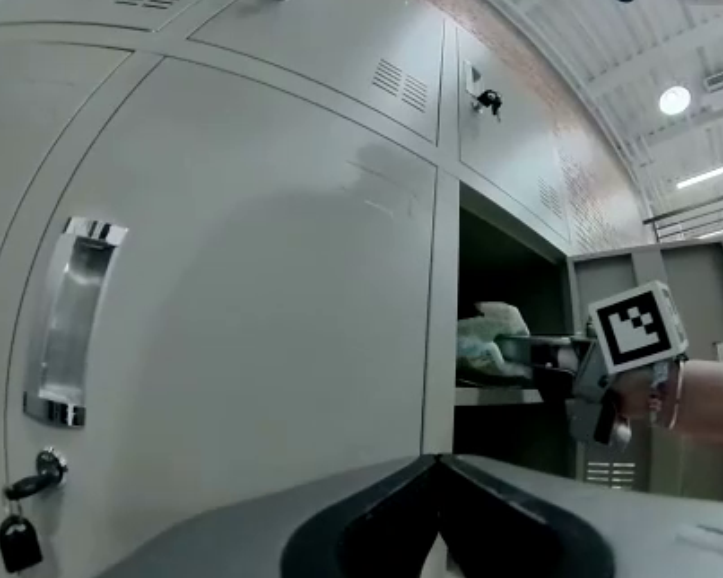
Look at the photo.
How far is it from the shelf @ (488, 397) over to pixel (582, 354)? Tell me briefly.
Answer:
Best guess: 113 mm.
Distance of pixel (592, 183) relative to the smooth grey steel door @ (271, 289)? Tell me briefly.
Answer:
Somewhere around 2828 mm.
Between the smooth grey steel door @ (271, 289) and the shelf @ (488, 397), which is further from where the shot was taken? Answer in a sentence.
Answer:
The shelf is deeper.
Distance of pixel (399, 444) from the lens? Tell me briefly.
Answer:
Estimated at 165 mm.
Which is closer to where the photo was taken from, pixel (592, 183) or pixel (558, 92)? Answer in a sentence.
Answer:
Pixel (592, 183) is in front.
